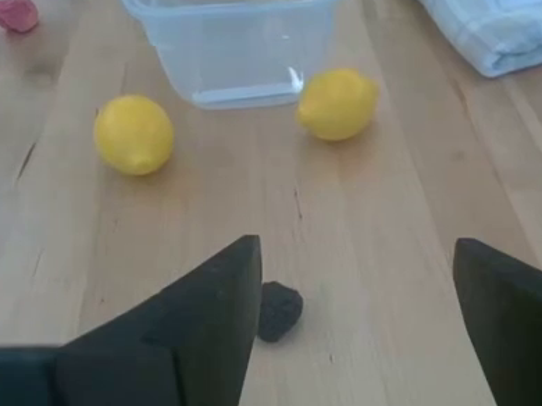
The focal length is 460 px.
Query: To grab the small dark berry seen at (x=281, y=299) from the side while staying clear of the lemon seen at (x=134, y=125), approach from its left or right side, camera's view?
Result: right
Query: Which direction, right or left in the image, do you nudge the lemon seen at (x=134, y=125) to move it farther from the small dark berry seen at (x=281, y=299)?
Result: left
Query: If the image is covered over from the bottom upward, is the lemon seen at (x=134, y=125) hidden before the small dark berry seen at (x=281, y=299)?
Result: no
Query: To crop the small dark berry seen at (x=281, y=299) out of the photo while keeping the lemon seen at (x=134, y=125), which edge should you trim from: top or bottom?
Result: bottom
Query: If you cut the picture in two and binned the half with the white checked cloth seen at (x=528, y=3), which half, left or right, did you bin?
Result: right
